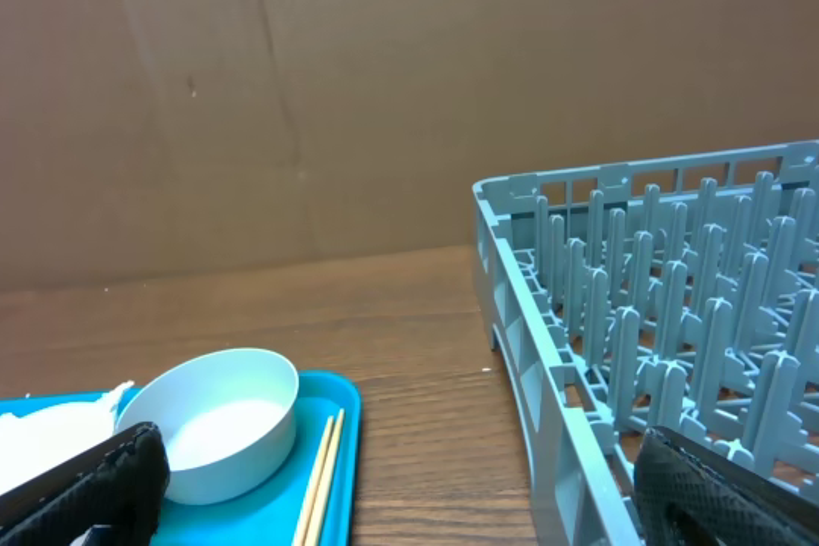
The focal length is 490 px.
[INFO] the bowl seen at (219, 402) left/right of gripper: Left
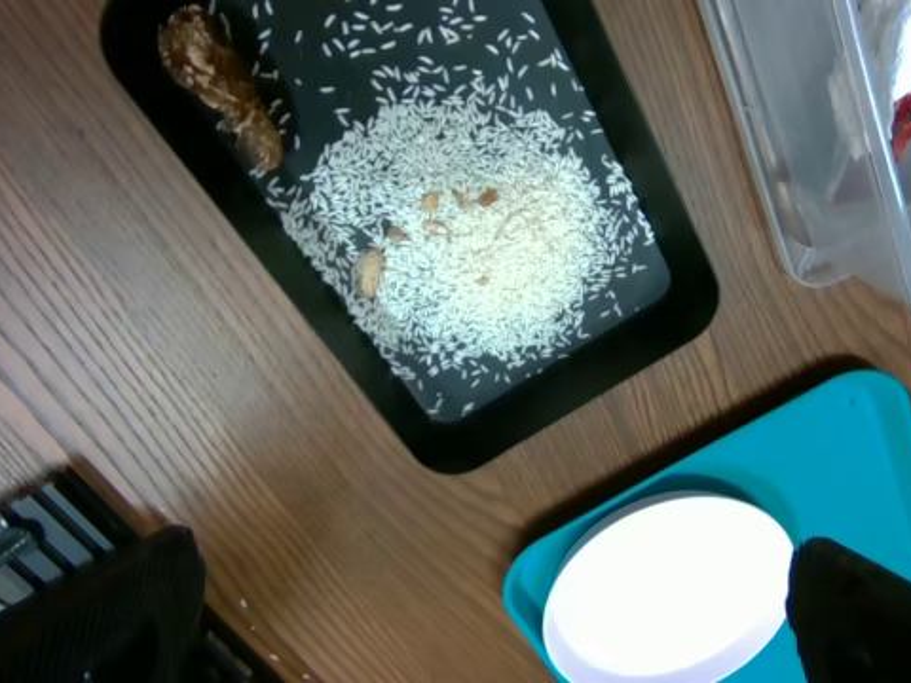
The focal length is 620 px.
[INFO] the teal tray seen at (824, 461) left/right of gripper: Right
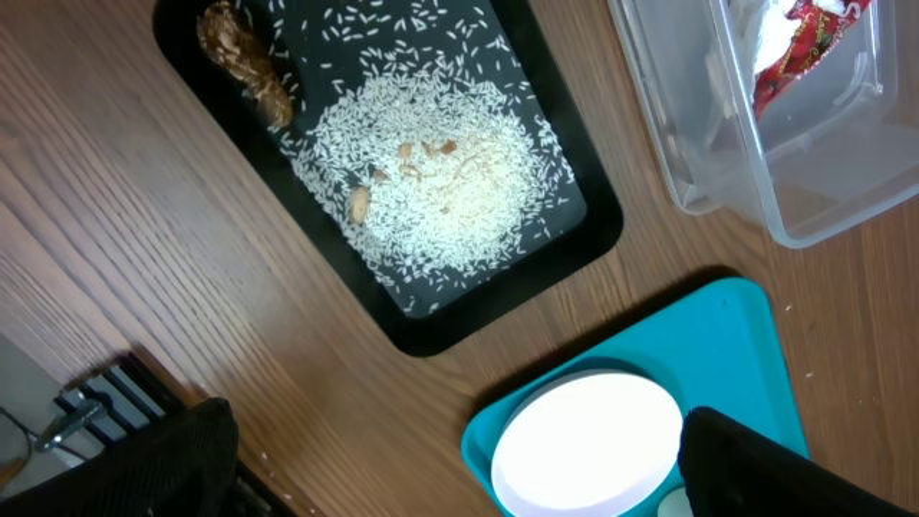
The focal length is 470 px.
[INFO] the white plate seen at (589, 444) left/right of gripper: Right
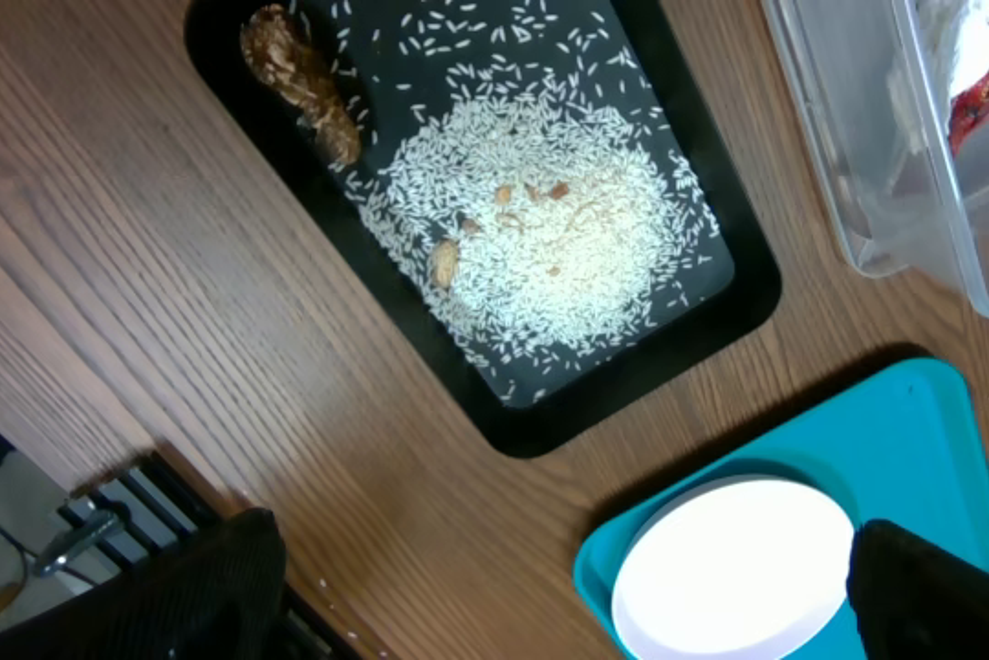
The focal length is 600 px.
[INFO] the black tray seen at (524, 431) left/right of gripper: Left
